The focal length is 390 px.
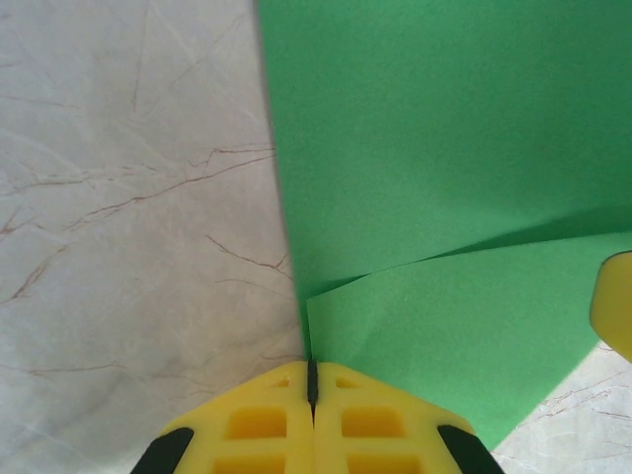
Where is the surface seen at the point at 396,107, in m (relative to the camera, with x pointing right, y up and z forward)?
(0.018, 0.027, 0.080)

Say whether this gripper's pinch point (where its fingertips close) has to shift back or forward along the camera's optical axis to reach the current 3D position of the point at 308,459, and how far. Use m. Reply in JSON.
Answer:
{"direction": "back", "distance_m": 0.037}

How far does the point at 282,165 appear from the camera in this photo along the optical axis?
7.9cm

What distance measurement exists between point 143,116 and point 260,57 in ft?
0.079

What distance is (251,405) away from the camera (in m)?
0.071

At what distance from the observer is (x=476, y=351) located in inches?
4.09

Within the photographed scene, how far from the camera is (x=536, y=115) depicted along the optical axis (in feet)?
0.294

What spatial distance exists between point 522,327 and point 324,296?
59mm

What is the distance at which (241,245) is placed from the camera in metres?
0.081

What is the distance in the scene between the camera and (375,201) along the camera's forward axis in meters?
0.085

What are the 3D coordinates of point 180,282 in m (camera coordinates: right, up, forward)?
(-0.027, -0.009, 0.079)

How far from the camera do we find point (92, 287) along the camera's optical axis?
7.5cm

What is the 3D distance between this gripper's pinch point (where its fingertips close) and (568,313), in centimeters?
7.6

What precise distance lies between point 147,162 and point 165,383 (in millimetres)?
48

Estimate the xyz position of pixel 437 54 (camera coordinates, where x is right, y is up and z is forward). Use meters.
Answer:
(0.026, 0.038, 0.080)

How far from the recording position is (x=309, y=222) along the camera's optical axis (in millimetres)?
83

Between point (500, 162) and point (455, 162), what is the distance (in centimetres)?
1.2

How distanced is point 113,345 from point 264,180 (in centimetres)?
4.6

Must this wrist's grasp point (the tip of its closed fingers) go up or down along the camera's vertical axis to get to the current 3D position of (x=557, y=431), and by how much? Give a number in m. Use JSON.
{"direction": "down", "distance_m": 0.030}

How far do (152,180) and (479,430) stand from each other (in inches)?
4.44

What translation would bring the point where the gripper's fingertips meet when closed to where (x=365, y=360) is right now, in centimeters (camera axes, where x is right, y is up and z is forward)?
(1.3, 0.5, 0.2)

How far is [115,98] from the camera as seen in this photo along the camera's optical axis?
0.221 ft
